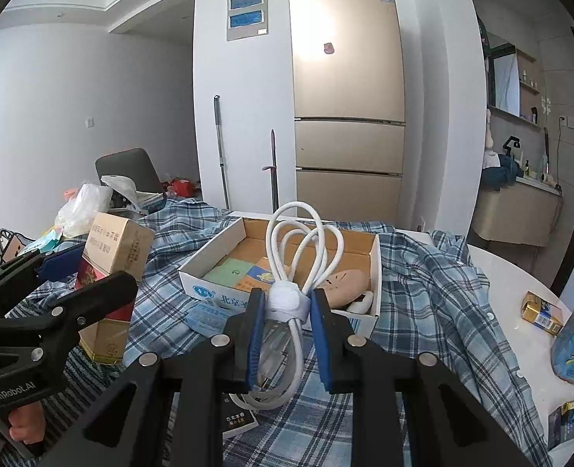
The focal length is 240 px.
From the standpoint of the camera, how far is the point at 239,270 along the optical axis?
33.8cm

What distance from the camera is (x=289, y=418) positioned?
0.15 metres

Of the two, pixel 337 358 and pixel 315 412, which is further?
pixel 315 412

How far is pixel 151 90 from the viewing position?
7.757 ft

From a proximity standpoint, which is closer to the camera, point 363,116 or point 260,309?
point 260,309

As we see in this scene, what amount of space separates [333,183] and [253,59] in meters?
1.12

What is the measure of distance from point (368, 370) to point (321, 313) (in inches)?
1.46

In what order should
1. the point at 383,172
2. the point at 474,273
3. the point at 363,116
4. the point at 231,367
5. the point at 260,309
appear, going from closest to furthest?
1. the point at 231,367
2. the point at 260,309
3. the point at 474,273
4. the point at 363,116
5. the point at 383,172

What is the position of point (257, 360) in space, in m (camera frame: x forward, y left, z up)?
(0.080, 0.011, -0.047)

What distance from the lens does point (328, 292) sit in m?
0.25

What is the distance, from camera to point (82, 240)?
1.044 feet

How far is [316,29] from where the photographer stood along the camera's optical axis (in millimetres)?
806

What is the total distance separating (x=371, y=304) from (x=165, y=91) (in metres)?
3.60

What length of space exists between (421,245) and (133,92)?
325.8cm

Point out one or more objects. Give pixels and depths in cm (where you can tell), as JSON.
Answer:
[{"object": "blue plaid shirt", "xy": [441, 285], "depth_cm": 24.4}, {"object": "fridge", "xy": [347, 90], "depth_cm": 91.7}, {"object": "coiled white cable", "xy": [304, 238]}, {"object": "open cardboard box", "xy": [374, 269]}]

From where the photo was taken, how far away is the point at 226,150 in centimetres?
172.5

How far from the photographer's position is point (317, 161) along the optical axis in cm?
110.6

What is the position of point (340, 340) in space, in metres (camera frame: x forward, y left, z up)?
(0.080, -0.020, -0.039)
